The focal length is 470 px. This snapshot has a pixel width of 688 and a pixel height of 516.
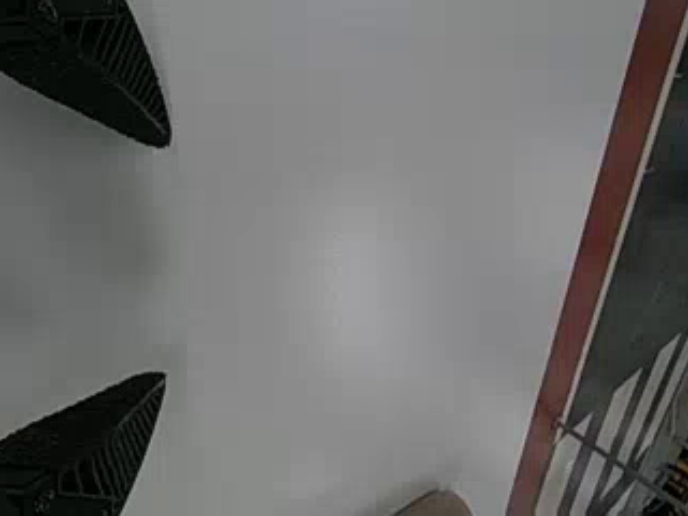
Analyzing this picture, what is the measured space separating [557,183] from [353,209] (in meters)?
0.217

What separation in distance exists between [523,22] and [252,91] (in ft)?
0.631

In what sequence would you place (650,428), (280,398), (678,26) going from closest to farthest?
1. (280,398)
2. (678,26)
3. (650,428)

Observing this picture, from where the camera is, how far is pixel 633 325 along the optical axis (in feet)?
11.516

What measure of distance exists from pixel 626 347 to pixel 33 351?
13.836 ft

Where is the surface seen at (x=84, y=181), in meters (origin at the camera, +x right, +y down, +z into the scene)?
(-0.097, -0.029, 0.174)

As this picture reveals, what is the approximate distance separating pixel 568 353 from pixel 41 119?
3.159 metres

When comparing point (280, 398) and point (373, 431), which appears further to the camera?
point (373, 431)

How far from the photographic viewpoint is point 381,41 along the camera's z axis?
0.231 metres

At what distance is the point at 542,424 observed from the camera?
3053mm

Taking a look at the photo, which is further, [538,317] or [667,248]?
[667,248]

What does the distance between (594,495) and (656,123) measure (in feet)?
13.656

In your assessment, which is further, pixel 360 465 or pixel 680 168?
pixel 680 168

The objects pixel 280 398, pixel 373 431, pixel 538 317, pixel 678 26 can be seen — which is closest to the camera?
pixel 280 398

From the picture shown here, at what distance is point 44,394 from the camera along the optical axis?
0.195m

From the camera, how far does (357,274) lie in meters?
0.284

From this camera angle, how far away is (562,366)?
2874 millimetres

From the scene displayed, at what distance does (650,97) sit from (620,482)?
16.596 ft

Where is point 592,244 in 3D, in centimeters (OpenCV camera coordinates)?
(135.1, -7.6, 250.4)

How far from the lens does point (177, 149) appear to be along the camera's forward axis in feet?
0.624

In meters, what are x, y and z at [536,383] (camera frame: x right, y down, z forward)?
(0.219, 0.143, 0.525)

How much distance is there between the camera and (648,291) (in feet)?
11.279

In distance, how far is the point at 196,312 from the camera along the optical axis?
0.225 m
